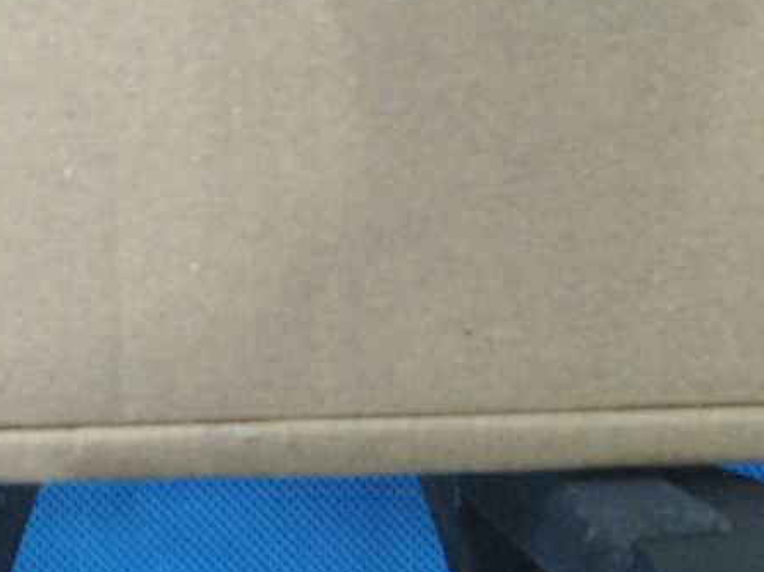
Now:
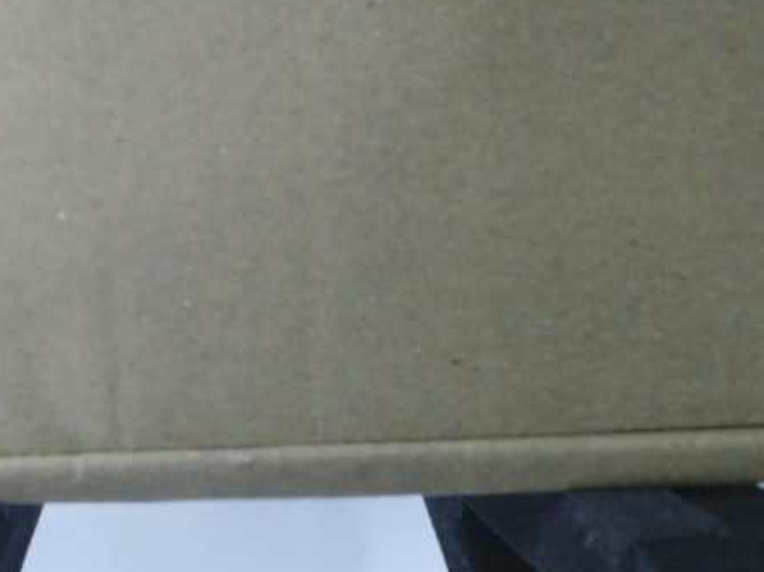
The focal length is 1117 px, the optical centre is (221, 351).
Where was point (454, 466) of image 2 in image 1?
moved
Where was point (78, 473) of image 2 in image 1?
moved
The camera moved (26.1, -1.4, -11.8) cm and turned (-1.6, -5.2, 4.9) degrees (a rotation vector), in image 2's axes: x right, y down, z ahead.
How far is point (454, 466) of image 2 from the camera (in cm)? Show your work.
Same point in image 1: it moved, so can't triangulate
Depth by eye ≈ 9.9 cm
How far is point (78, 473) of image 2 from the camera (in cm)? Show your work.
Same point in image 1: it moved, so can't triangulate
Depth by eye ≈ 10.1 cm
